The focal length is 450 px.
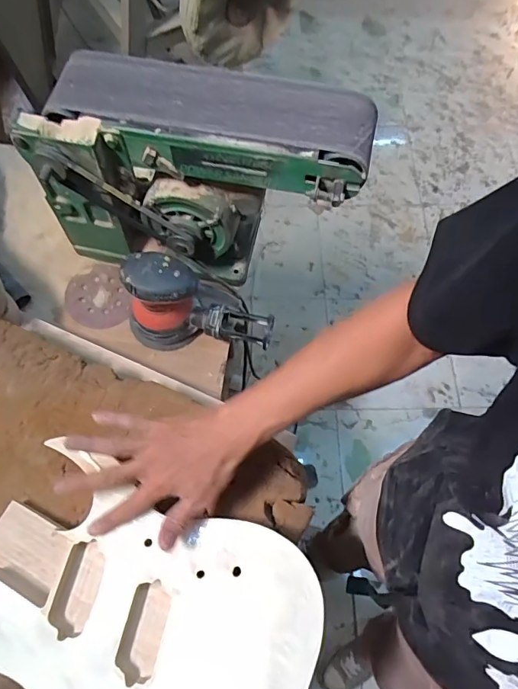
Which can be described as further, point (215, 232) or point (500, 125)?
point (500, 125)

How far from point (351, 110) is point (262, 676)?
63.0 centimetres

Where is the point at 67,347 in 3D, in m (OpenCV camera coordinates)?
(-0.290, 0.005, 0.676)

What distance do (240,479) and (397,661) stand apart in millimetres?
462

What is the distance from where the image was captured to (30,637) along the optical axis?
42.7 centimetres

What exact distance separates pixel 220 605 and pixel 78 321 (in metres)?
0.497

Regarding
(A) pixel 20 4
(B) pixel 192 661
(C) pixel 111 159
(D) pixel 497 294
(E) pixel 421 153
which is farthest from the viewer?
(E) pixel 421 153

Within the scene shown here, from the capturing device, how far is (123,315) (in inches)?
29.37

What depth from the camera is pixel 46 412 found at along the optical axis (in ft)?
1.869

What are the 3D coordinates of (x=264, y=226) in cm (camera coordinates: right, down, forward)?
(1.7, -41.8, 164.6)

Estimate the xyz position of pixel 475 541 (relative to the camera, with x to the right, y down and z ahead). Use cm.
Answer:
(17.3, 15.8, 35.8)

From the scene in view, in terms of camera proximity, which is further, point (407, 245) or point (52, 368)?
point (407, 245)

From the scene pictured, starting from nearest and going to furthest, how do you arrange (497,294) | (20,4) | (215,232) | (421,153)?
1. (497,294)
2. (215,232)
3. (20,4)
4. (421,153)

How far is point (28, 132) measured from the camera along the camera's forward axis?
0.552m

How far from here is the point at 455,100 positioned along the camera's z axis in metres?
2.009

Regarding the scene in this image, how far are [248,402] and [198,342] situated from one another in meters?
0.286

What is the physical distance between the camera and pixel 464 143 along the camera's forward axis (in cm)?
192.3

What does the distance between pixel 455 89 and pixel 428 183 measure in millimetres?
541

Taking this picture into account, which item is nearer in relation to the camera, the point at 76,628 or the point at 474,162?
the point at 76,628

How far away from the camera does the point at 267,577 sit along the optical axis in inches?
18.15

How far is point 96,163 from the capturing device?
573 millimetres

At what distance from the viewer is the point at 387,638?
0.765 metres

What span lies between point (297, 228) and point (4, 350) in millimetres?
1246
